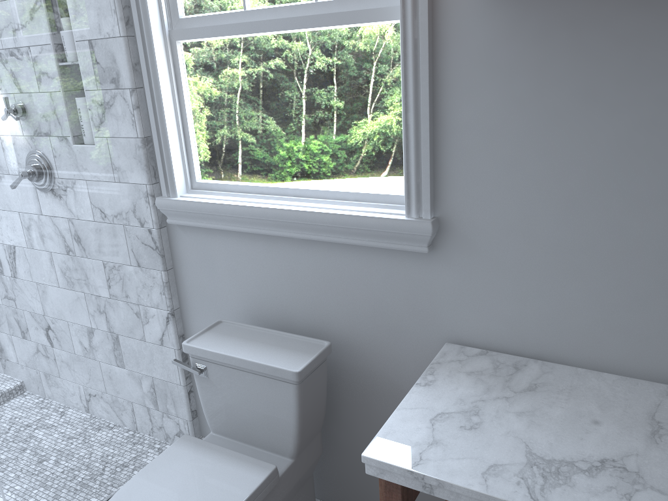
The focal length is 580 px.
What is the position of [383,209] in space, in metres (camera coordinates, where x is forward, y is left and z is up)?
(1.65, -0.14, 0.12)

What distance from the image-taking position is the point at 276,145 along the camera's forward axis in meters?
13.7

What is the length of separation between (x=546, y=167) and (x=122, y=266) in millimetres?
3734

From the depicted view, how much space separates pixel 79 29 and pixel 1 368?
2.77 metres

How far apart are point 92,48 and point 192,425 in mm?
3700

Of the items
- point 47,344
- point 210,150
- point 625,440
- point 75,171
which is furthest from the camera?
point 210,150

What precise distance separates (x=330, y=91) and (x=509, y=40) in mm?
12518

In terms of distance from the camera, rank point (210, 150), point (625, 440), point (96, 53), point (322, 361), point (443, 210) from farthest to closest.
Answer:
point (210, 150) > point (96, 53) > point (322, 361) > point (443, 210) > point (625, 440)

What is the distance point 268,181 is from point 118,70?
897 cm

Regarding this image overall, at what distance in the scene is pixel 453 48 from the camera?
1.40 m

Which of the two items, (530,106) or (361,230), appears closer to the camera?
(530,106)

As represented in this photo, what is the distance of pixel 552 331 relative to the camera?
1.50 m

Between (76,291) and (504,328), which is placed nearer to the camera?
(504,328)

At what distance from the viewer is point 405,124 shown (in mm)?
1496

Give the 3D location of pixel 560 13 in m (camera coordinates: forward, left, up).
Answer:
(1.27, -0.49, 0.52)

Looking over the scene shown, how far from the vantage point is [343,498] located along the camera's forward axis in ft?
6.85

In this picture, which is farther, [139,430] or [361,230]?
[139,430]

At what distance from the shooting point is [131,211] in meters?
4.58

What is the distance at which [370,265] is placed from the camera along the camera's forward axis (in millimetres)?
1714

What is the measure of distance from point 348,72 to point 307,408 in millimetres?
12482

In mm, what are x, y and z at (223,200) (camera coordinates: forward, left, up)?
(1904, 364, 164)

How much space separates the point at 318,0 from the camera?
1614 millimetres

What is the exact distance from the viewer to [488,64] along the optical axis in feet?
4.50
